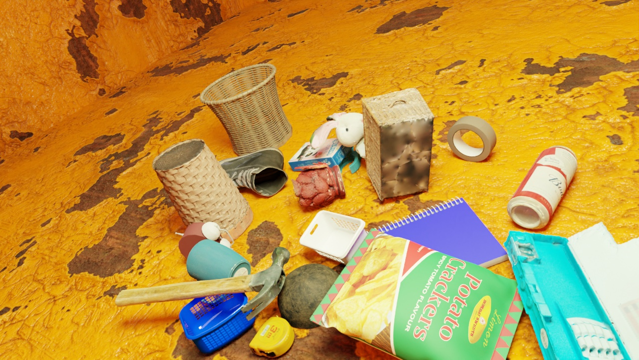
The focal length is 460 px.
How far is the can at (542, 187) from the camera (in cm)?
78.4
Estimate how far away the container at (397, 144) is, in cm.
91.7
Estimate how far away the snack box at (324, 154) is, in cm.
113.5
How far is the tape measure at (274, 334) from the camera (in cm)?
73.1
